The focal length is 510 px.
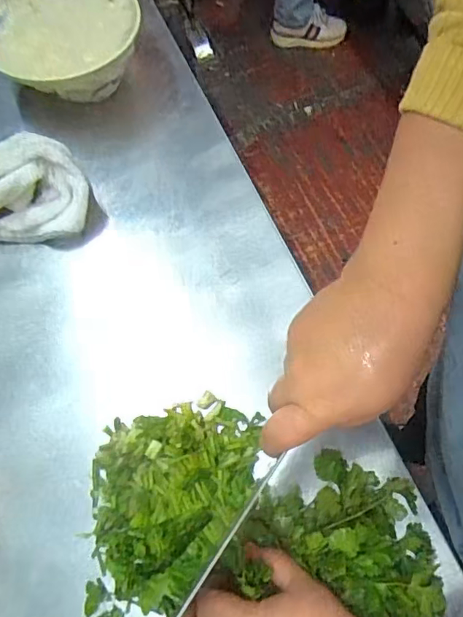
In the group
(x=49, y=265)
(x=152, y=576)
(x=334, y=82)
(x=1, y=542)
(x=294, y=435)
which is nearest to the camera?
(x=294, y=435)

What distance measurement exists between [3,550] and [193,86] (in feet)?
1.699

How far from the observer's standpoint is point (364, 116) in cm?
159.6

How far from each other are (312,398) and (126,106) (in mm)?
466

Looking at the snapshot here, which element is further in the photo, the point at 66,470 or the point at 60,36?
the point at 60,36

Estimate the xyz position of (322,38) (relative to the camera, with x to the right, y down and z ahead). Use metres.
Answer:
(0.319, -0.917, 1.743)

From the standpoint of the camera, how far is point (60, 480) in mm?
456

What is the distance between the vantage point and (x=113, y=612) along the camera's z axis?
406 mm

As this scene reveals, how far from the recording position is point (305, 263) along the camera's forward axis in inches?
55.45

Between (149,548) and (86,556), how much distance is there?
0.060 meters

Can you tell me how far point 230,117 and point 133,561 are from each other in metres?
1.415

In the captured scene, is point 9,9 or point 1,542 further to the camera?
point 9,9

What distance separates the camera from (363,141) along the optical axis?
158.3 centimetres

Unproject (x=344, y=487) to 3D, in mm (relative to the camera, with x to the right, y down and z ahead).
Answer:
(94, 146, 406)

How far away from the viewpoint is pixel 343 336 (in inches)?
10.97

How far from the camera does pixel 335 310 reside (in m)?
0.289

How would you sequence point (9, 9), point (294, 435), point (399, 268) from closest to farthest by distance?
point (399, 268), point (294, 435), point (9, 9)

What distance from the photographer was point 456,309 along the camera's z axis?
267 mm

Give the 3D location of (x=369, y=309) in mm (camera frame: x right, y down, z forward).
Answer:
(77, 1, 275)

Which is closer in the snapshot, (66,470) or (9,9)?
(66,470)

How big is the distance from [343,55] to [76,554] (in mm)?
1815

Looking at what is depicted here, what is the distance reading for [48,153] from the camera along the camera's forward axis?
530 millimetres

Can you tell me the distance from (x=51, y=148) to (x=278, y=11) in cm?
138.7
